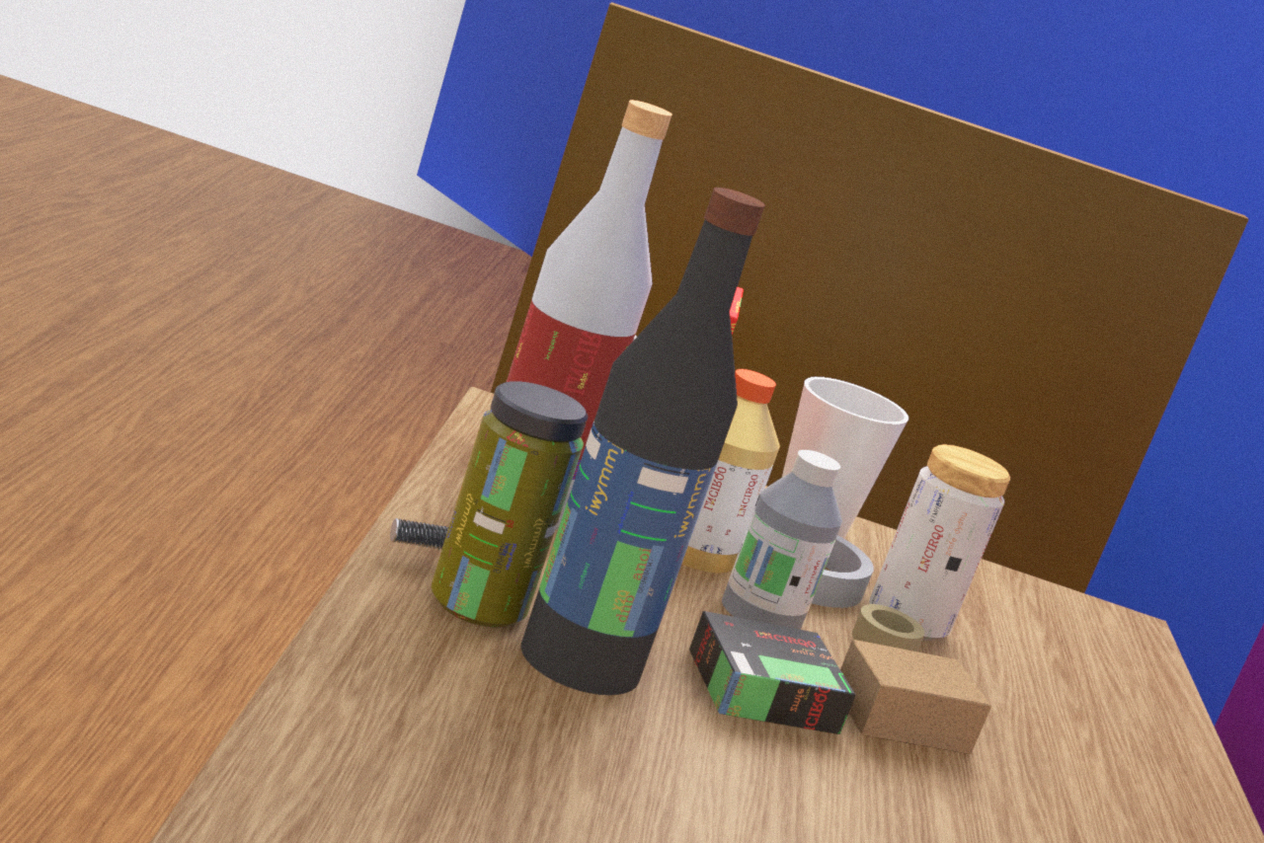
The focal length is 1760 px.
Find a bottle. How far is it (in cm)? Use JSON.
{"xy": [645, 473], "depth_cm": 99.3}
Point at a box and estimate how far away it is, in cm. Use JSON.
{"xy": [770, 673], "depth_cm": 106.9}
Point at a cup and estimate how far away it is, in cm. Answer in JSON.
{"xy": [846, 437], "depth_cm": 135.0}
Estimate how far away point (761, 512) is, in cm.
119.1
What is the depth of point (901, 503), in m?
1.784
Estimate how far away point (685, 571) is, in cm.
125.5
